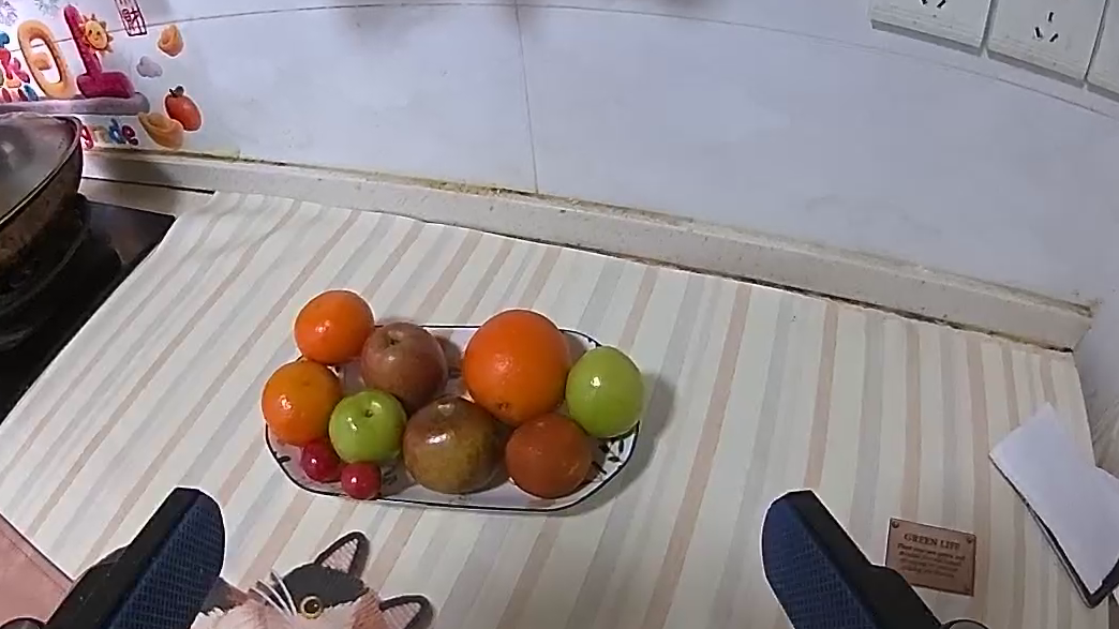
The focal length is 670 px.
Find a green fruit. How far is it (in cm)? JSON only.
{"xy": [605, 384], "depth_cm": 41.7}
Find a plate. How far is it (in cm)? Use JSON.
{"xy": [611, 457], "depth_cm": 43.5}
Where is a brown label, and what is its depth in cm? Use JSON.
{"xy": [938, 558], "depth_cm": 35.3}
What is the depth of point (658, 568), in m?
0.393
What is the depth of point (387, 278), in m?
0.620
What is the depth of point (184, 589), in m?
0.096
